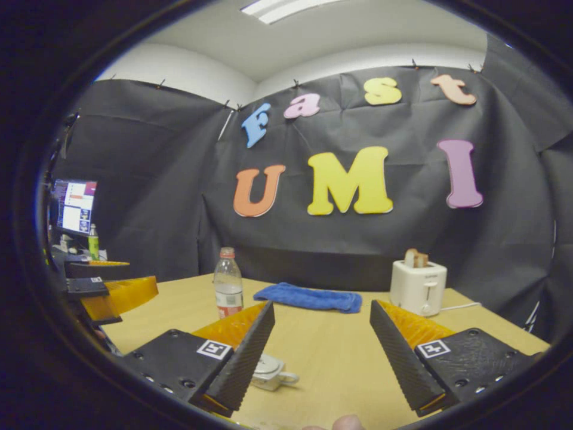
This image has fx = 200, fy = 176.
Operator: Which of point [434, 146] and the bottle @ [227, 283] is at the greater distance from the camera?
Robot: point [434, 146]
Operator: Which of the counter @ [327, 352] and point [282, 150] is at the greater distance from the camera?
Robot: point [282, 150]
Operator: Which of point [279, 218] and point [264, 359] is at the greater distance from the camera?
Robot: point [279, 218]
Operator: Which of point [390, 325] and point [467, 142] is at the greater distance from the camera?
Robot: point [467, 142]
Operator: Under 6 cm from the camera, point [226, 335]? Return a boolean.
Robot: false
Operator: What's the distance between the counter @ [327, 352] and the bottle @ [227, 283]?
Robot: 25.4 cm
